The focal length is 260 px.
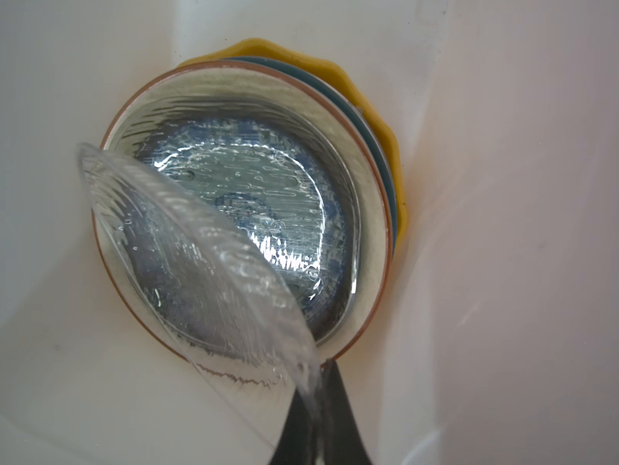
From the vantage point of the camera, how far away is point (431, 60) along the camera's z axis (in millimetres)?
170

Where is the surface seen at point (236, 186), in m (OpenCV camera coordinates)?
(-0.045, -0.027, 0.162)

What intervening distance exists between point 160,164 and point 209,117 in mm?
43

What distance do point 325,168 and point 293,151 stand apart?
0.068ft

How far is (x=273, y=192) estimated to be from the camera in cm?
15.9

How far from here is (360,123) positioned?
0.135 meters

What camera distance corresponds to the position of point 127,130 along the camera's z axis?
14.6 centimetres

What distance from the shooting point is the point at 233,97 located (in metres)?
0.135

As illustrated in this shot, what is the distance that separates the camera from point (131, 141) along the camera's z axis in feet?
0.490

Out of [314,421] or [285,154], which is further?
[285,154]

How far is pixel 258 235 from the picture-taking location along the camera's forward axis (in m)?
0.170

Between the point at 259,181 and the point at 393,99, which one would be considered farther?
the point at 393,99

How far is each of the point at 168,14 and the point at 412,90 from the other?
7.39 inches

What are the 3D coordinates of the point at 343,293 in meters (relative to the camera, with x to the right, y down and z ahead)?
(0.021, 0.035, 0.159)

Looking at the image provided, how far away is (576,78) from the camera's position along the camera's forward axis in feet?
0.532

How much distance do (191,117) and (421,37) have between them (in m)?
0.153

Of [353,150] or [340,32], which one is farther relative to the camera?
[340,32]
